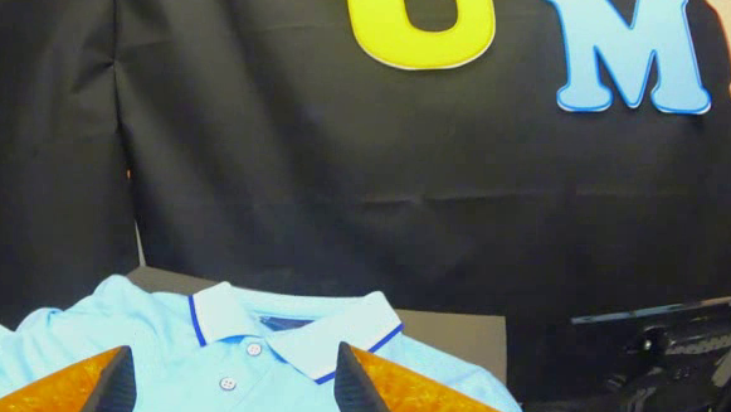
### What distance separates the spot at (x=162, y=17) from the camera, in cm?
Around 67.1 cm.

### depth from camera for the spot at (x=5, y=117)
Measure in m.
Its depth is about 0.491 m.

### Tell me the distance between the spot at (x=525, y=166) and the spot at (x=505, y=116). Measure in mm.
I'd say 116 mm.

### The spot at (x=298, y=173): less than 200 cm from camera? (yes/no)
Yes

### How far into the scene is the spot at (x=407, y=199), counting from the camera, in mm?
It's about 829 mm away.

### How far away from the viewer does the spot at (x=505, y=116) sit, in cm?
It's roughly 75.2 cm from the lens.

